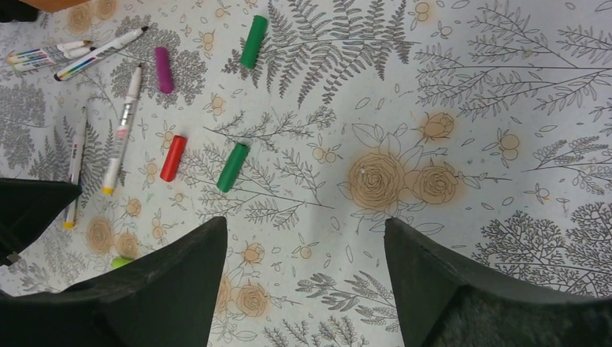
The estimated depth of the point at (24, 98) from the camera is 40.7 cm.
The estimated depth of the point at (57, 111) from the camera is 38.4 cm.
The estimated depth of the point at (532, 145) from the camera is 21.1 cm.
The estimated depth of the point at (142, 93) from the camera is 33.6 cm.
